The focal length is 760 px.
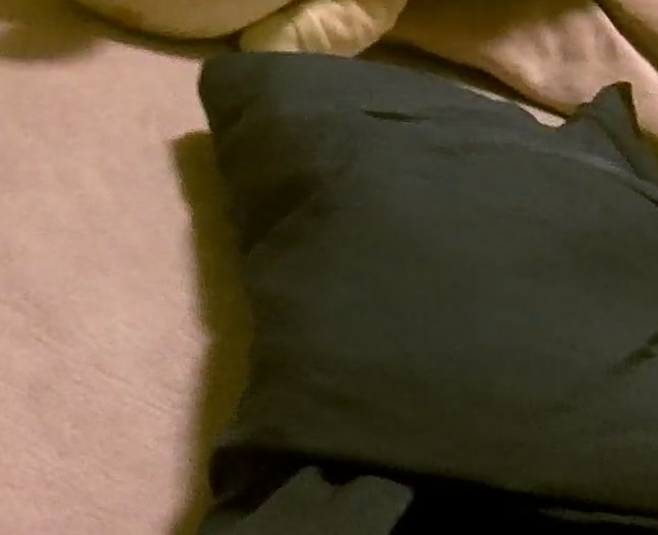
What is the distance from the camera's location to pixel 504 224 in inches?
8.05

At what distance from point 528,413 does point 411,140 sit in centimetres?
9.5

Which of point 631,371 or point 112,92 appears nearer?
point 631,371

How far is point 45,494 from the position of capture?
17.5cm

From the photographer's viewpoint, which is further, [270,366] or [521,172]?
[521,172]

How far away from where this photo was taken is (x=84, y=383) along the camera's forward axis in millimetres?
209

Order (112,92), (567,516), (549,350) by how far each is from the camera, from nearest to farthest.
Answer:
(567,516) < (549,350) < (112,92)

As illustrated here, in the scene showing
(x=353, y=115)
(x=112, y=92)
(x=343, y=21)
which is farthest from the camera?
(x=343, y=21)

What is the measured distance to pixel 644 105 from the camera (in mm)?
483

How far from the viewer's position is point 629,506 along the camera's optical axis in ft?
0.497

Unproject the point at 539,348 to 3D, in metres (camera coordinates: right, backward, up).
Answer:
(0.051, -0.177, -0.018)

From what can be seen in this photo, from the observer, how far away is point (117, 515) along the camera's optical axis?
0.178 metres

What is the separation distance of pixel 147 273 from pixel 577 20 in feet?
1.245

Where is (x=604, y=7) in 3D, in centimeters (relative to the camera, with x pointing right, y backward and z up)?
(20.3, -49.9, 18.6)

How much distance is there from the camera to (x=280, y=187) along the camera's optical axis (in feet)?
0.733

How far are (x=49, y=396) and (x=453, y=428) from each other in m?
0.113

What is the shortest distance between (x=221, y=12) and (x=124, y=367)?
0.849 ft

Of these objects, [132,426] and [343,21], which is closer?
[132,426]

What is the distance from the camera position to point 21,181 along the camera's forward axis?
0.903 ft

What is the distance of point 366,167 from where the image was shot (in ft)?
0.697

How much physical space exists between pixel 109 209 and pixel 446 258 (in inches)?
5.59

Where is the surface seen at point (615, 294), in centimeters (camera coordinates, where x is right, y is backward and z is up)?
(7.8, -19.6, -0.5)

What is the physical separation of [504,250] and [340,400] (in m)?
0.065
